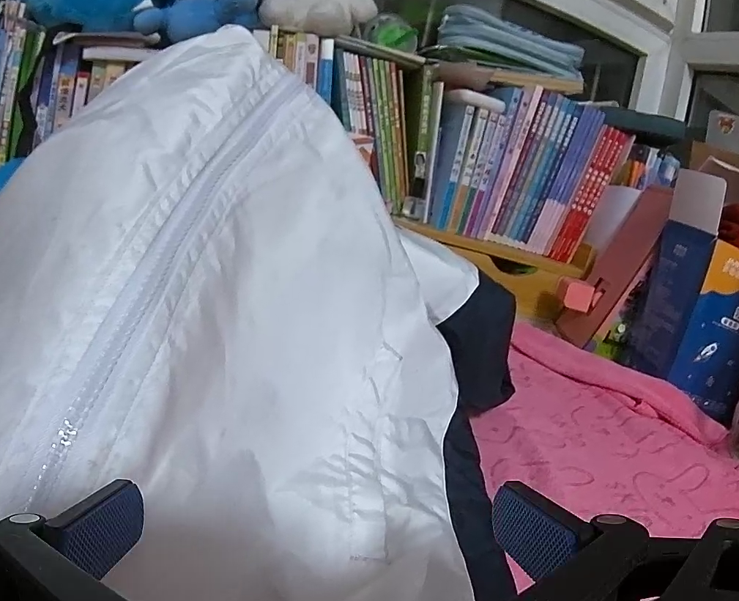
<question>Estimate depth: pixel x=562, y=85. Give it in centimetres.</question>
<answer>67.1cm</answer>
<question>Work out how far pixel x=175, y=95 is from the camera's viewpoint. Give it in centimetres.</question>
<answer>23.1cm</answer>
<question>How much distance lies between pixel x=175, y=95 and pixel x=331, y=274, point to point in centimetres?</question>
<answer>11.6cm</answer>
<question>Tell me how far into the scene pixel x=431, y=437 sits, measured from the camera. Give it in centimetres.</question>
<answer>30.3cm</answer>
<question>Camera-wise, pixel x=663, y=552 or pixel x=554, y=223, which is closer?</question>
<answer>pixel x=663, y=552</answer>
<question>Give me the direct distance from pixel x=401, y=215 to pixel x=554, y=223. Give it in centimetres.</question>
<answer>21.1cm</answer>
